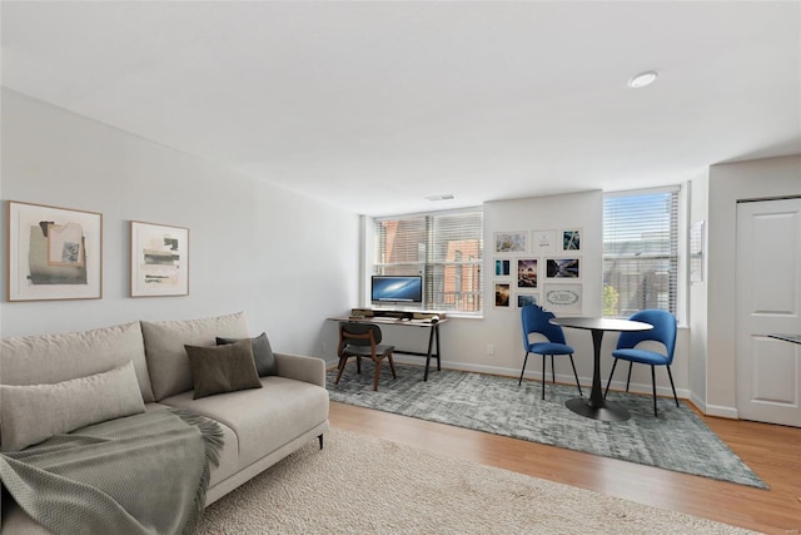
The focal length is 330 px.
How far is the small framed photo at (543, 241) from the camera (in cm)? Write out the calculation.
Endpoints: (531, 241), (558, 241)
Real span ≈ 35.2 cm
Span in pixels = 558 − 531 = 27 px
Distance from the camera = focal length × real span / span in pixels = 330 × 35.2 / 27 = 430.2 cm
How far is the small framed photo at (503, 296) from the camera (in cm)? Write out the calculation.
Endpoints: (502, 283), (502, 307)
Real span ≈ 32.3 cm
Span in pixels = 307 − 283 = 24 px
Distance from the camera = focal length × real span / span in pixels = 330 × 32.3 / 24 = 444.1 cm
